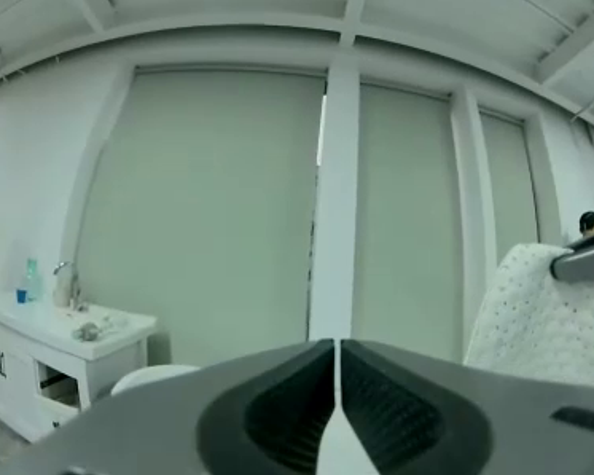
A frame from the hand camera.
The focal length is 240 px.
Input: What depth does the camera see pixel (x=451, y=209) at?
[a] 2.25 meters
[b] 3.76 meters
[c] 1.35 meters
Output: c
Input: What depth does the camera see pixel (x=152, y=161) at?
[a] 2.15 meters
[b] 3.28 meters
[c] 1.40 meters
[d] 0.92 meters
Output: c
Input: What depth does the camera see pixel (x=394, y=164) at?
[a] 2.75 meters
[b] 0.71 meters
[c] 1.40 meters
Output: c
